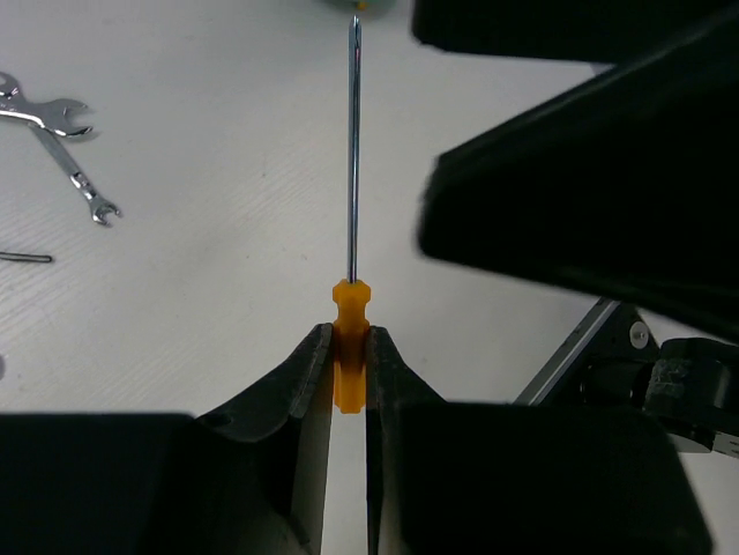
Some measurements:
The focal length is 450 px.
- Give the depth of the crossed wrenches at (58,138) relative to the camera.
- Approx. 28.2 centimeters.
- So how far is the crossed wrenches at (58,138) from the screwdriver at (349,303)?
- Approx. 26.0 centimeters.
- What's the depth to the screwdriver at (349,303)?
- Approx. 13.3 centimeters.
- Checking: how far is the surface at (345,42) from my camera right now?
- Approx. 37.3 centimeters.
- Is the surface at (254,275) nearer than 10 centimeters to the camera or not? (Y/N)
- N.
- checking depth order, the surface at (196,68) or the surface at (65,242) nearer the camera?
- The surface at (65,242).
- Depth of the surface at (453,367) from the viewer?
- Approx. 39.0 centimeters.
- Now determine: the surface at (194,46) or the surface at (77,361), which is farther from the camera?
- The surface at (194,46).
